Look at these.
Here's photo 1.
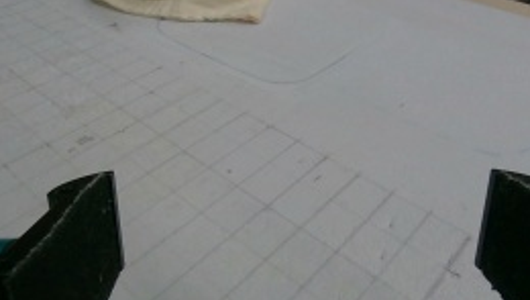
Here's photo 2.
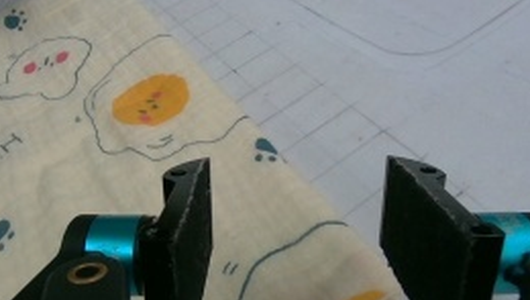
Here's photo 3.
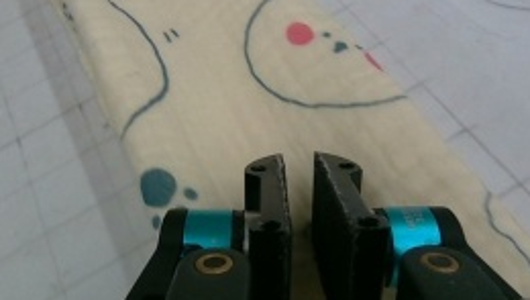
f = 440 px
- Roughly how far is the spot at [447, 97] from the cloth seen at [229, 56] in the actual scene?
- 63 millimeters
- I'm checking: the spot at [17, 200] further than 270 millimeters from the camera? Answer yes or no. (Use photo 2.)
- no
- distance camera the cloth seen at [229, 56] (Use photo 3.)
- 125 millimeters
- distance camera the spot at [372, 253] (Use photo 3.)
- 73 millimeters
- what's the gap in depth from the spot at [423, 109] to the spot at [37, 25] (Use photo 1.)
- 76 millimeters
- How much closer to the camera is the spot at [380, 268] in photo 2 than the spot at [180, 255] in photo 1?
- 39 millimeters
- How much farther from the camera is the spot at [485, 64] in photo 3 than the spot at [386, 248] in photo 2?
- 27 millimeters
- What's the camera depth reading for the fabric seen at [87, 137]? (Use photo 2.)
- 210 millimeters
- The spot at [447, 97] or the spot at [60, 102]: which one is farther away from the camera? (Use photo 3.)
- the spot at [60, 102]
